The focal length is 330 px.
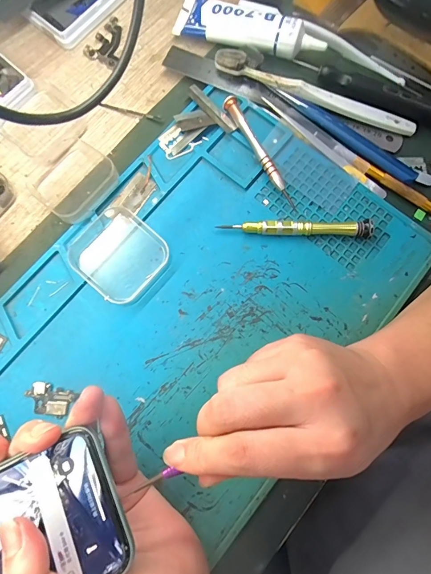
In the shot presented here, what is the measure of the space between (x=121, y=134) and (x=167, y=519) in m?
0.30

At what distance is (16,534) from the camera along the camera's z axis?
0.505 ft

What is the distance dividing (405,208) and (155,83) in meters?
0.25

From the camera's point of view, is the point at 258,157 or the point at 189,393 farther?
the point at 258,157

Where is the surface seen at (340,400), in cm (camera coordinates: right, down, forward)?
(5.9, 5.4, 15.8)

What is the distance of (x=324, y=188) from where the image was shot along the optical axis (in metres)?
0.29

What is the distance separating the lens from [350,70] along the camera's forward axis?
300 millimetres

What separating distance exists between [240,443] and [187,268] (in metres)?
0.15

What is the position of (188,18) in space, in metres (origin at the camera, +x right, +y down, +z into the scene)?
(-0.025, -0.246, 0.306)

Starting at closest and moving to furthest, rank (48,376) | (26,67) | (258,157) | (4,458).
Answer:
(4,458), (48,376), (258,157), (26,67)

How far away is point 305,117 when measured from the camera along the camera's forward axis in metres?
0.29

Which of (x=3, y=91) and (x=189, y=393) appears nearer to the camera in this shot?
(x=189, y=393)

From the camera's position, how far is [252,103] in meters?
0.30

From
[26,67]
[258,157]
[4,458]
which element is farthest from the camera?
[26,67]

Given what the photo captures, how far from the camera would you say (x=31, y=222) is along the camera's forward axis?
285mm

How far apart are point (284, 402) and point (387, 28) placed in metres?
0.36

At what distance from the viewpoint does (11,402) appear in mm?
252

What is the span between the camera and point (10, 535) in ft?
0.50

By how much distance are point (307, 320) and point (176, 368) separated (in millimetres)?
111

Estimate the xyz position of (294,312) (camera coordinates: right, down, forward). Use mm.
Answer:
(64, 20, 269)

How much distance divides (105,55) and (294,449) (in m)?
0.36

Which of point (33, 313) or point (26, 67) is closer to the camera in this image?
point (33, 313)

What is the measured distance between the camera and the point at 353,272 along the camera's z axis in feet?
0.90
